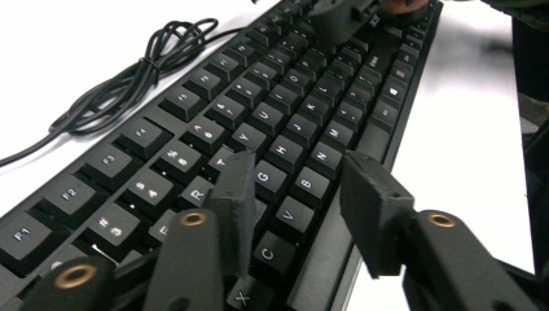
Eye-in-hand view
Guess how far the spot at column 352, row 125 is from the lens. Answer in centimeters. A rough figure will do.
16 cm
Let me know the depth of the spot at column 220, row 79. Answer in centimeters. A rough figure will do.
16 cm
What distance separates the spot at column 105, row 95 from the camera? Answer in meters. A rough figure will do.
0.16 m
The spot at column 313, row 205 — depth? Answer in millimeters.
129 mm
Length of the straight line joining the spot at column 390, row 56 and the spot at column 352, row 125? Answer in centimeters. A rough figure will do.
9 cm
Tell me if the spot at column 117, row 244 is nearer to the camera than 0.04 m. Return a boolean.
false
